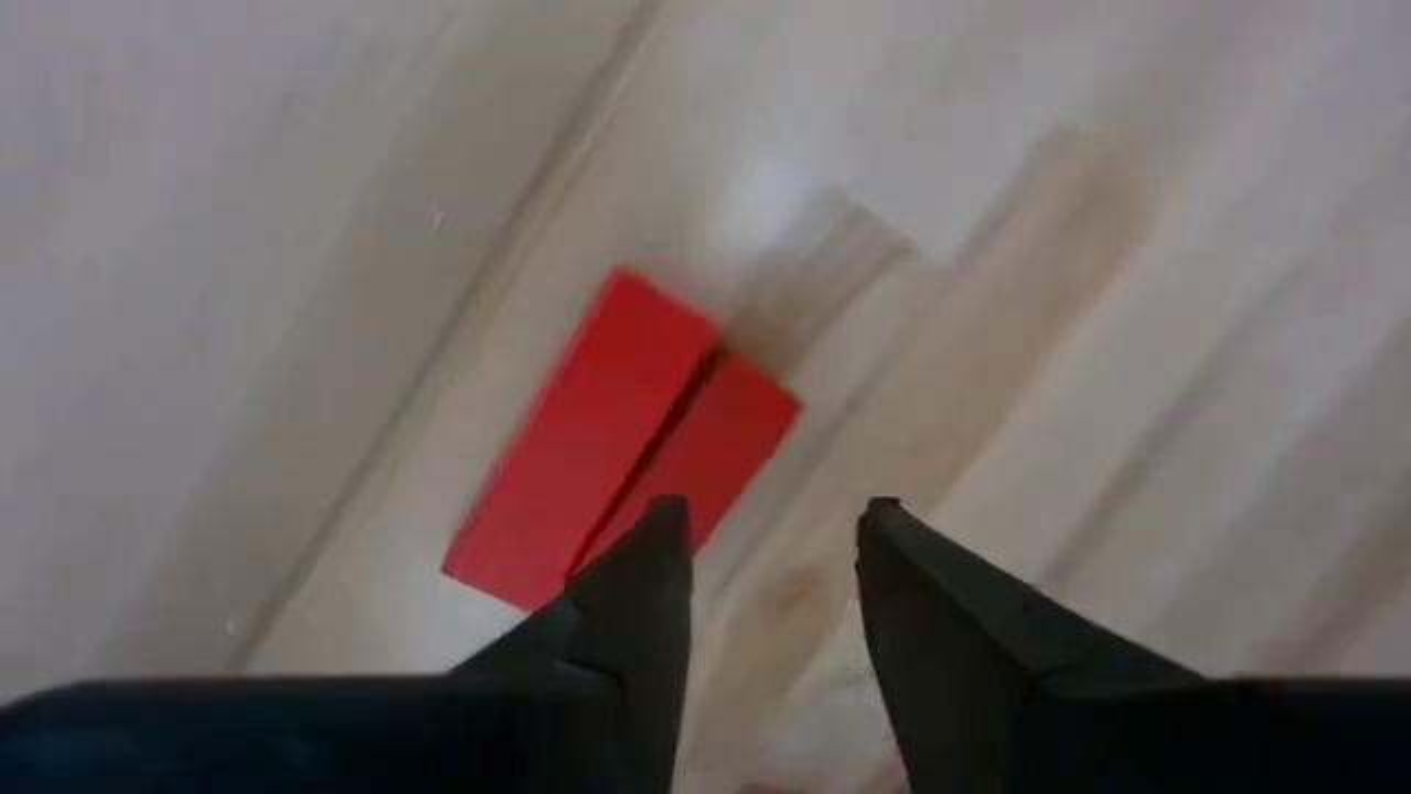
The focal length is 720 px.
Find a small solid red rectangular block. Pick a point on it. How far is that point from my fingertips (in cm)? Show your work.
Where the fingertips would meet: pixel (777, 528), depth ~ 11.0 cm
Small solid red rectangular block: pixel (644, 340), depth ~ 17.5 cm
Ahead = object depth - fingertip depth = 17.5 - 11.0 = 6.5 cm
Right of the fingertips ~ -2.6 cm
Down from the fingertips ~ -3.4 cm
Straight-line distance = sqrt(ahead**2 + right**2 + down**2) = sqrt(6.5**2 + (-2.6)**2 + (-3.4)**2) = 7.8 cm
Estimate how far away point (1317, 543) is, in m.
0.245
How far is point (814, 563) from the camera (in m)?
0.216
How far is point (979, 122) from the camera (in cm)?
18.7
